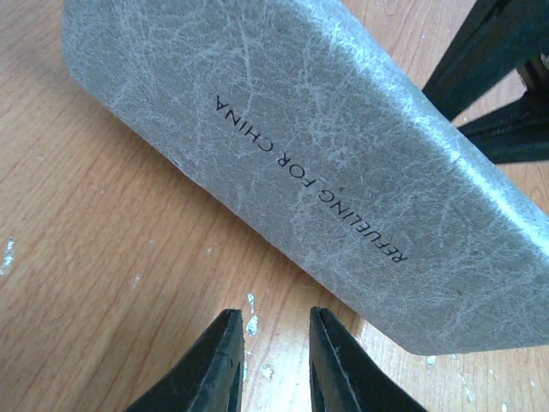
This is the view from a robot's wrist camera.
Input: What's the depth of the spot at pixel column 406, row 275 in this frame? Round it.
Output: Estimated at 0.10 m.
Input: What's the depth of the spot at pixel column 190, row 281 in this frame? Round it.
Output: 0.12 m or so.
Input: The spot at pixel column 341, row 290 vs the spot at pixel column 286, row 41: is the first one nearer the camera? Yes or no?
Output: No
Input: How far is the spot at pixel column 208, row 253 from me, looking through this camera? Round it.
Output: That's 0.12 m.
Input: Depth estimate for the spot at pixel column 250, row 202, please. Round it.
Output: 0.10 m or so.
Input: Depth of the spot at pixel column 96, row 187 from the viewer? Round it.
Output: About 0.11 m.
